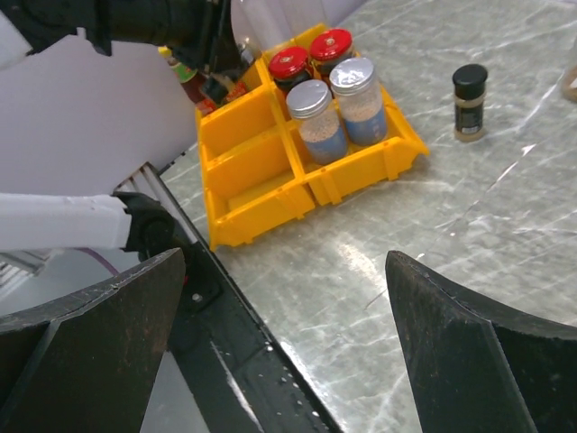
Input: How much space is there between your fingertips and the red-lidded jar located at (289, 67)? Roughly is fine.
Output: Approx. 45 centimeters.
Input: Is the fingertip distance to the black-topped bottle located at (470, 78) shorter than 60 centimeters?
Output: Yes.
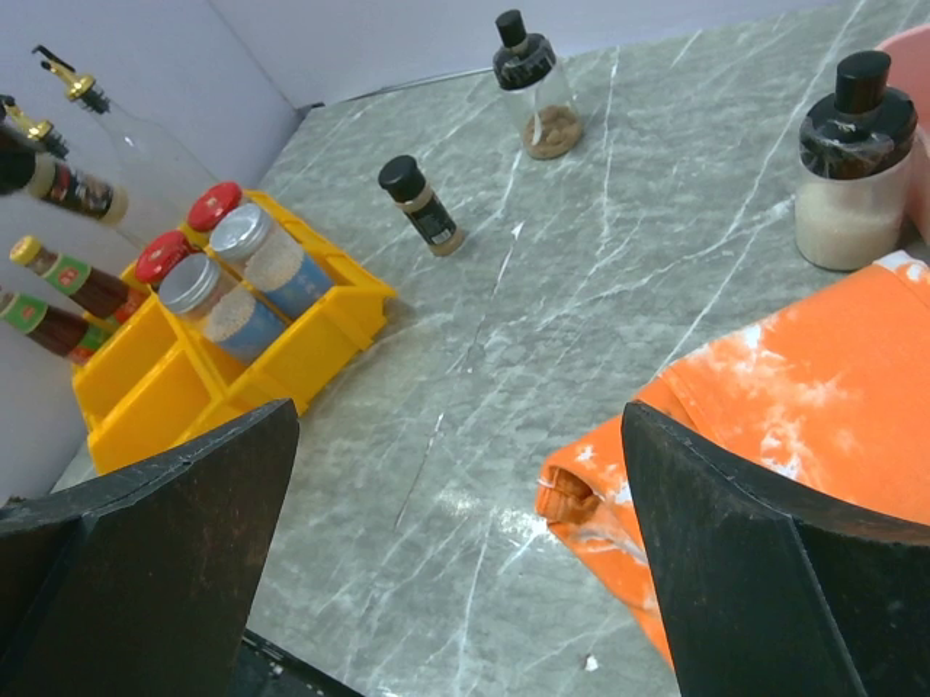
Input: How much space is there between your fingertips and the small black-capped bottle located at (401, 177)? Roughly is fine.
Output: Approx. 41 centimeters.
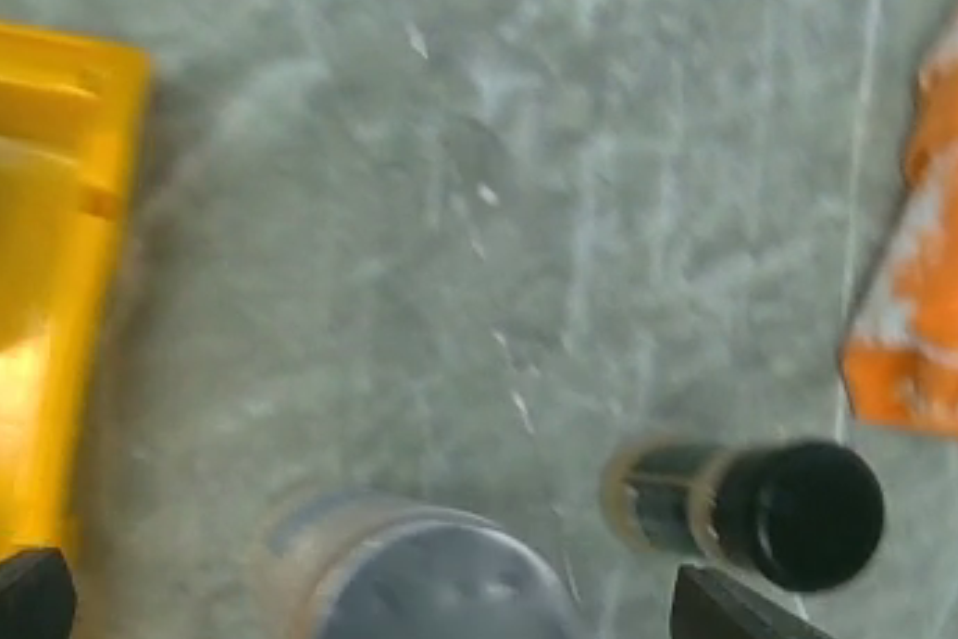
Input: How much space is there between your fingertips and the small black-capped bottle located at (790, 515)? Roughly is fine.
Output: Approx. 16 centimeters.
